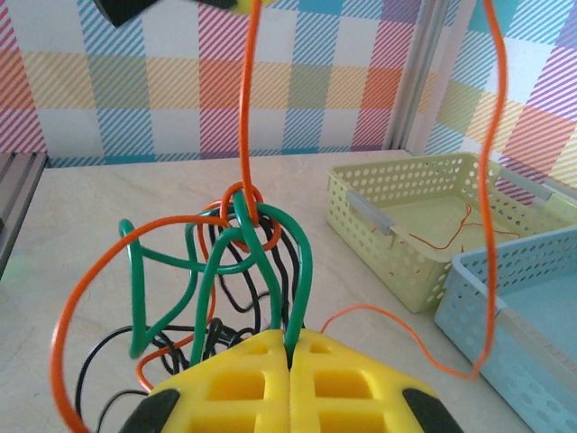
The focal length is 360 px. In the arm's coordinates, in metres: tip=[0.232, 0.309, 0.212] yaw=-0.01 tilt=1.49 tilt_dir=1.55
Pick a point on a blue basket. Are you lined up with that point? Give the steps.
Blue basket: at (532, 365)
Where the gripper would land if lowered straight down: (289, 351)
Error right in the image ≈ 0.204 m
Error up in the image ≈ 0.109 m (as if seen from straight overhead; perspective puts the point's pixel below the landing spot)
Image right, in the arm's axes = (cos(yaw), sin(yaw)) = (cos(-0.01), sin(-0.01)) = (1.000, -0.010)
Image up, in the arm's axes = (-sin(yaw), cos(yaw)) = (0.010, 1.000)
Move = error right × image right + error up × image up = 0.204 × (1.000, -0.010) + 0.109 × (0.010, 1.000) = (0.205, 0.107) m
Target = tip + move = (0.232, 0.309) + (0.205, 0.107) = (0.437, 0.416) m
Distance to move = √(0.205² + 0.107²) = 0.231 m
Lined up (within 0.02 m)? 0.231 ≥ 0.02, so no
